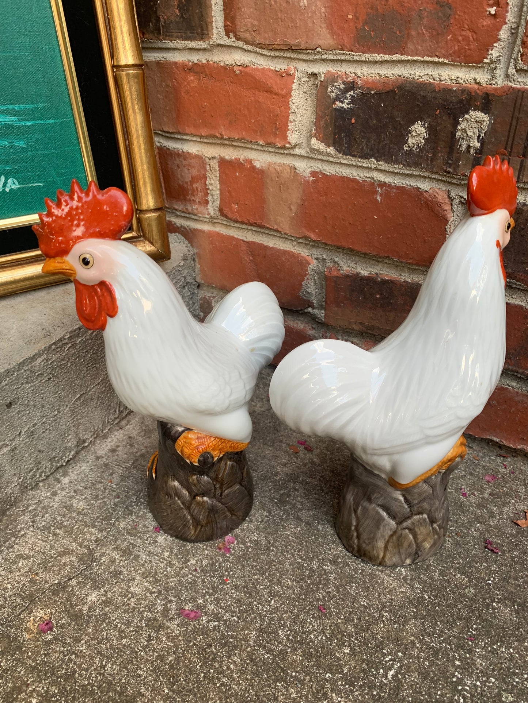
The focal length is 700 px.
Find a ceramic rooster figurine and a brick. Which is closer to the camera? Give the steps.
Ceramic rooster figurine: at (413, 386), depth: about 46.5 cm
Brick: at (337, 209), depth: about 60.1 cm
Comparison: 46.5 < 60.1
Closer to the camera: ceramic rooster figurine
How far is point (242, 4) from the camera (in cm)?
56.9
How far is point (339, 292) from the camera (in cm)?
63.8
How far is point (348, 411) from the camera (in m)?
0.474
